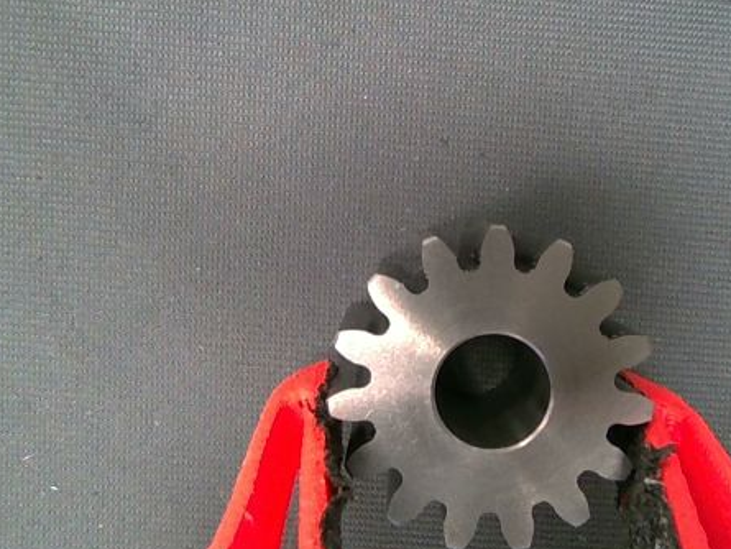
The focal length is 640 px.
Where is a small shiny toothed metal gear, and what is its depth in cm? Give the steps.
Position in the image: (505, 451)
Opposite edges: (490, 229), (490, 512)
Apparent span = 512 - 229 = 283 px
Actual span ≈ 3.6 cm
Distance from the camera = focal length × actual span / apparent span = 640 × 3.6 / 283 = 8.1 cm
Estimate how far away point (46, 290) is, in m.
0.097
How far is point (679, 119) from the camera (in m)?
0.101
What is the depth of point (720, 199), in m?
0.102
